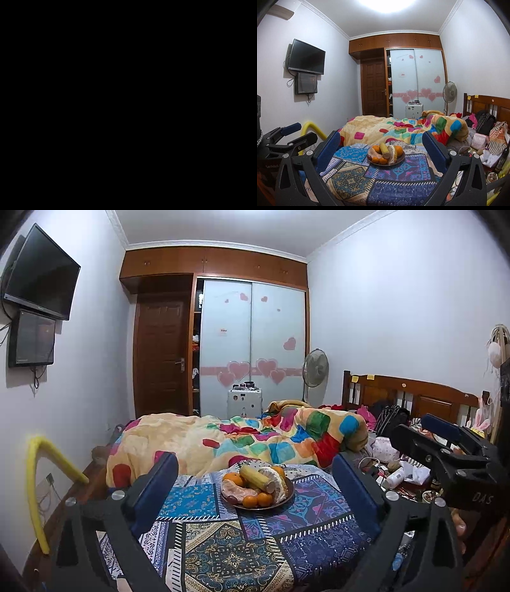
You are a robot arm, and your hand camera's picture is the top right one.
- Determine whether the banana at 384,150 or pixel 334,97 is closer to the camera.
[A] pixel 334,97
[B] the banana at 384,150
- [B]
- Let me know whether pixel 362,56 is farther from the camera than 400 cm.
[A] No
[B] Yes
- [A]
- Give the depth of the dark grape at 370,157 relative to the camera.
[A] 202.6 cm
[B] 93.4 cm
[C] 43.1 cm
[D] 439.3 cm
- [C]
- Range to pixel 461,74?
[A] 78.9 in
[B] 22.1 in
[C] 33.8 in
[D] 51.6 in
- [D]
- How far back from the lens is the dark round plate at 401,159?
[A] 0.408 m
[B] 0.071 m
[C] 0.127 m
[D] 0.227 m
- [A]
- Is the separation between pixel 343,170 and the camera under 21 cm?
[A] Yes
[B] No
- [B]
